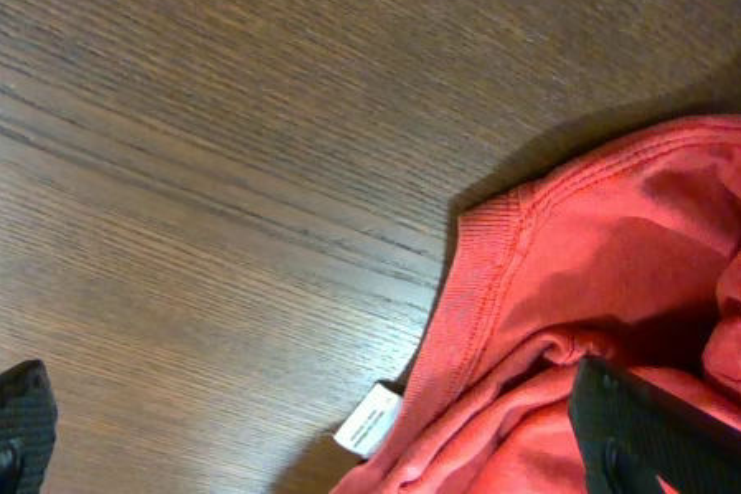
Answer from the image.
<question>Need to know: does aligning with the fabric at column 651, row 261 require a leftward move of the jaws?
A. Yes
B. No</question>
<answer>B</answer>
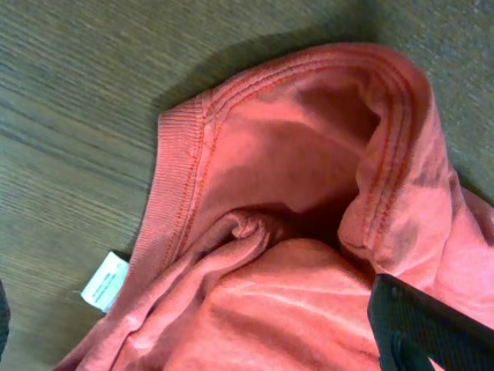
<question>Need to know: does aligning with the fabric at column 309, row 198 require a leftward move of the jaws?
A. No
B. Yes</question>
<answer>A</answer>
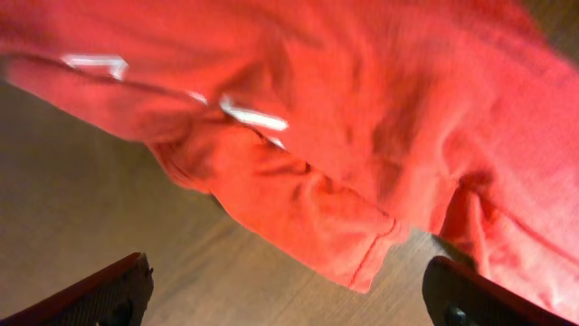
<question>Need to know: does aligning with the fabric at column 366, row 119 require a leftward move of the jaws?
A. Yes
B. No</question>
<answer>B</answer>
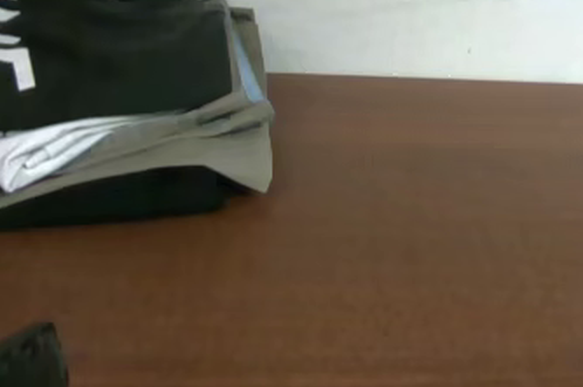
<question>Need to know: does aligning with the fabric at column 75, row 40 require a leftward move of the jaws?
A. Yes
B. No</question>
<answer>A</answer>
